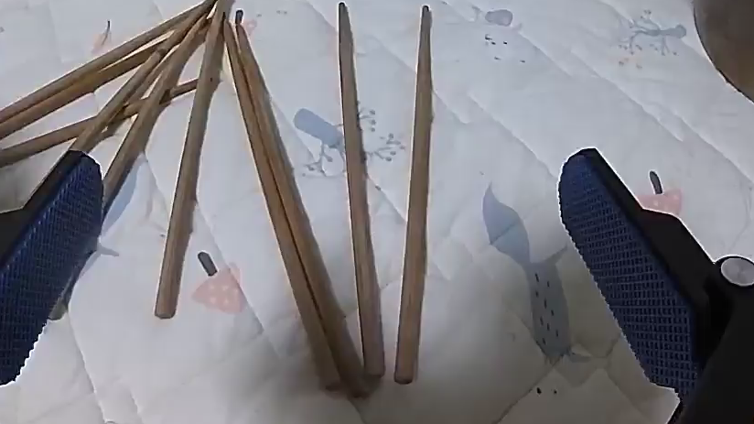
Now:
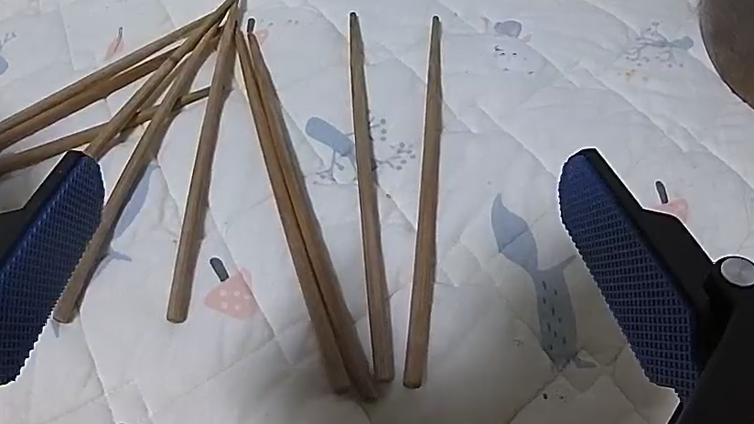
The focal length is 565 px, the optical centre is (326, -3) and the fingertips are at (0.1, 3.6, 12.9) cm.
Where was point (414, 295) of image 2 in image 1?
[405, 289]
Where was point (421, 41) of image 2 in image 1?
[410, 30]
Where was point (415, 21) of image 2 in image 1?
[405, 10]
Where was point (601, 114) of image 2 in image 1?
[594, 102]
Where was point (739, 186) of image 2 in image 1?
[735, 175]
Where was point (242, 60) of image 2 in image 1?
[230, 52]
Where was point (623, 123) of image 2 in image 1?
[617, 111]
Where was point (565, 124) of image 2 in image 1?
[557, 112]
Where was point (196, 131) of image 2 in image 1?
[183, 124]
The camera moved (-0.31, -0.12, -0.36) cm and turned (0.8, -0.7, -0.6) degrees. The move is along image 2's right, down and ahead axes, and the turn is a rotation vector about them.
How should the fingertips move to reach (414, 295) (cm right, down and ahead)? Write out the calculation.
In image 1: (405, 289)
Lens distortion: too large to triangulate
Estimated depth ~ 21.1 cm
Right of the camera ~ 3.7 cm
Down from the camera ~ 12.5 cm
From the fingertips = (right, down, depth) - fingertips = (3.7, 12.5, 21.1) - (0.1, 3.6, 12.9) = (3.6, 8.9, 8.2) cm
If I closed now, would that point be between the fingertips? no
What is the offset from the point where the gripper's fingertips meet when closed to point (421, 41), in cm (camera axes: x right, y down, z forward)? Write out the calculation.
In image 1: (410, 30)
Lens distortion: small
Without the rotation = (410, 30) rotated by (-0.8, 0.7, 0.6) degrees = (417, 39)
Shift in x = 417 - 421 = -4 px, too small to triangulate
Estimated depth ~ 35.7 cm
Right of the camera = (x - centre x) * depth / focal length = (421 - 326) * 35.7 / 565 = 6.0 cm
Down from the camera = (y - centre y) * depth / focal length = (41 - (-3)) * 35.7 / 565 = 2.8 cm
From the fingertips = (right, down, depth) - fingertips = (6.0, 2.8, 35.7) - (0.1, 3.6, 12.9) = (5.9, -0.8, 22.8) cm
If I closed now, would that point be between the fingertips? no
